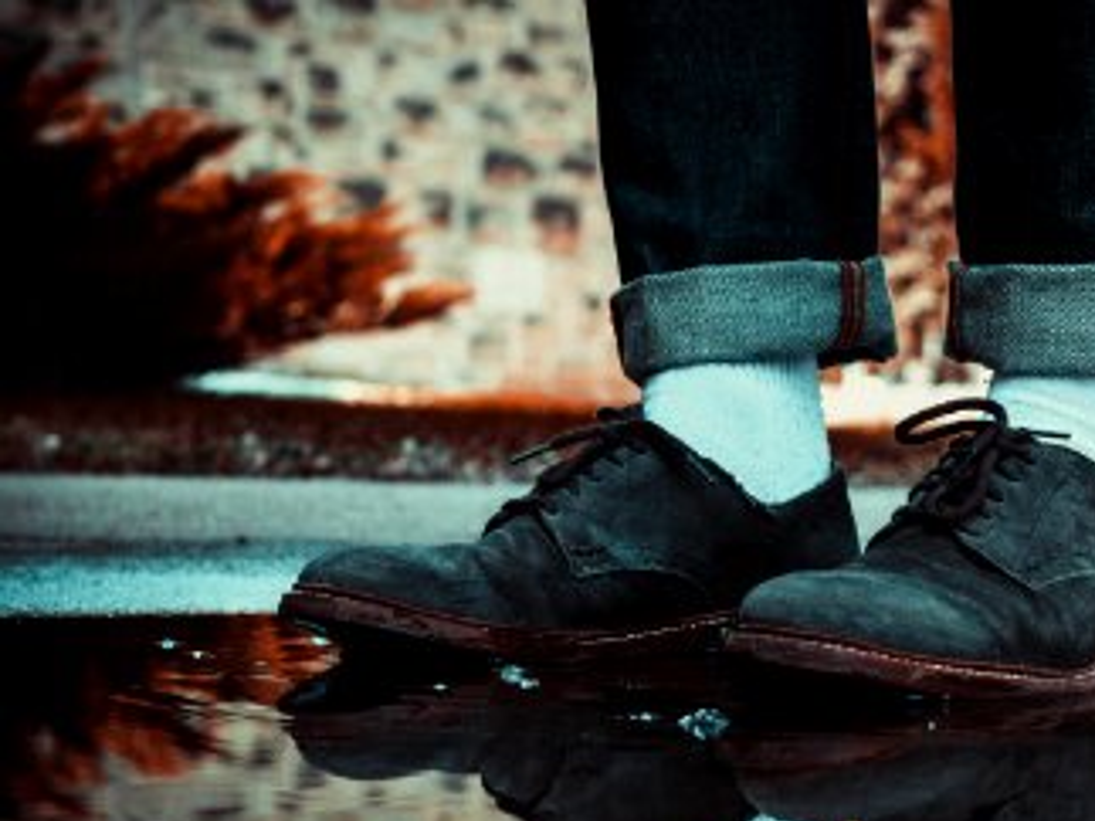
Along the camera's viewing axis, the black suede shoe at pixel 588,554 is 1.93 metres out.
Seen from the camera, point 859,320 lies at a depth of 2.00 metres.
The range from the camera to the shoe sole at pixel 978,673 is 1.74 metres.
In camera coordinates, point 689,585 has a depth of 1.95 metres.
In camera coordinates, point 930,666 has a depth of 1.71 metres.
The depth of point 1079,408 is 1.90 metres.
